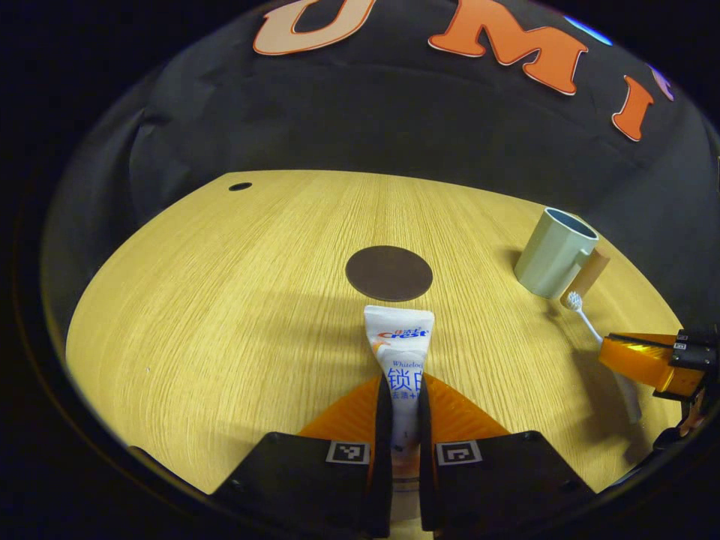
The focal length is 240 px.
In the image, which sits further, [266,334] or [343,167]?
[343,167]

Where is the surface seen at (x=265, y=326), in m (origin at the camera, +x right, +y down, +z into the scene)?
(-0.083, 0.054, 0.192)

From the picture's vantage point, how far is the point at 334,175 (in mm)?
558

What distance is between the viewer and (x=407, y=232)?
33.5 centimetres

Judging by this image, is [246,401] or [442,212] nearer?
[246,401]

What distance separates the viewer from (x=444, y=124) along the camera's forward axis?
457mm

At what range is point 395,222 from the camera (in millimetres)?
362

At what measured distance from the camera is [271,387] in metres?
0.147

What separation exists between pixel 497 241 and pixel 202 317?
411 mm

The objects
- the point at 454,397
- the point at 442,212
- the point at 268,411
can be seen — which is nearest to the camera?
the point at 454,397

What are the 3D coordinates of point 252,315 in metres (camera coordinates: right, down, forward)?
(-0.100, 0.045, 0.201)

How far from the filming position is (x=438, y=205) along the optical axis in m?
0.439

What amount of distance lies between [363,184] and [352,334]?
0.424 m

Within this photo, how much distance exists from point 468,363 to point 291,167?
65.8cm

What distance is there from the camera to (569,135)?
1.141ft

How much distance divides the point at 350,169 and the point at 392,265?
0.445 meters

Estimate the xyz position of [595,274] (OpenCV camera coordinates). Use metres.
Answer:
(0.223, 0.003, 0.147)

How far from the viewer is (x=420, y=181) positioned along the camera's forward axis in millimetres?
564

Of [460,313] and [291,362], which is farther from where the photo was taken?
[460,313]

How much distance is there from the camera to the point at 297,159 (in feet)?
1.895

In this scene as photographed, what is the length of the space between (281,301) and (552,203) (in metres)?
0.781

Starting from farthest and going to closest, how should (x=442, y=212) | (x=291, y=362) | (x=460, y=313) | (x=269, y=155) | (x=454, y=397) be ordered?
(x=269, y=155) → (x=442, y=212) → (x=460, y=313) → (x=291, y=362) → (x=454, y=397)

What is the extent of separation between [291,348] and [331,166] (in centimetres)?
56.1
